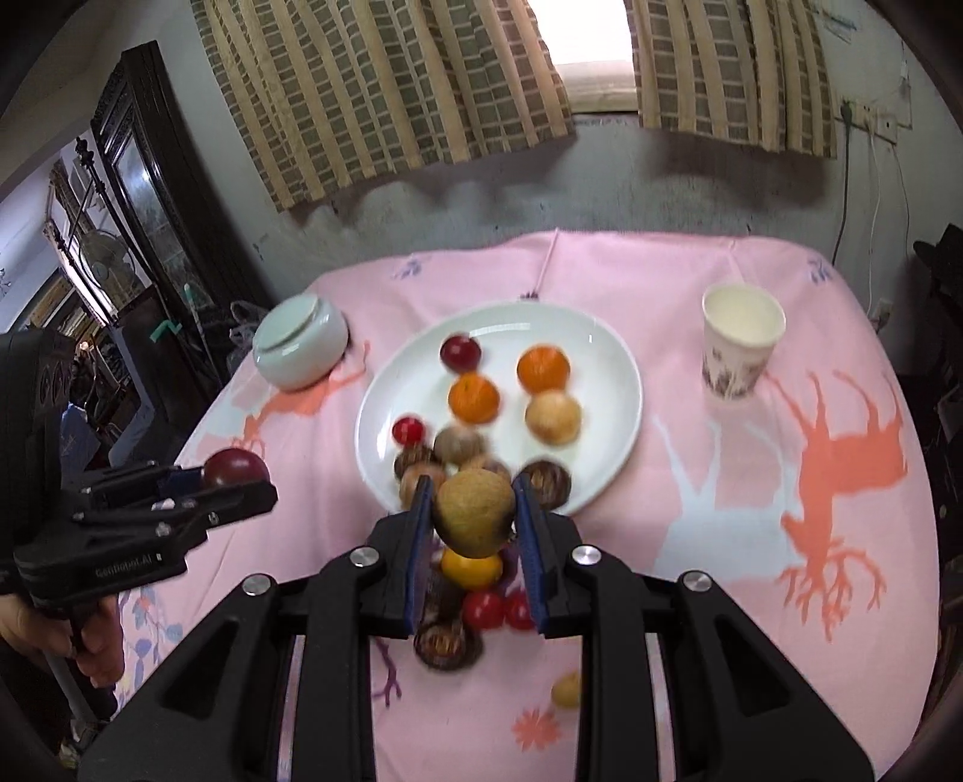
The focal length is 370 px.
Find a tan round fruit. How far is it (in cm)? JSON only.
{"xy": [553, 416], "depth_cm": 27.9}
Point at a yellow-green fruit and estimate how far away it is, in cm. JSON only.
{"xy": [476, 500], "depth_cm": 10.7}
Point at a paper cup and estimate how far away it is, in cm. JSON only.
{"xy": [744, 316], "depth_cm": 24.3}
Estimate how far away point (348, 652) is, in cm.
4.8
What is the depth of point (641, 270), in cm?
39.4
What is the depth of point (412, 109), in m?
0.655
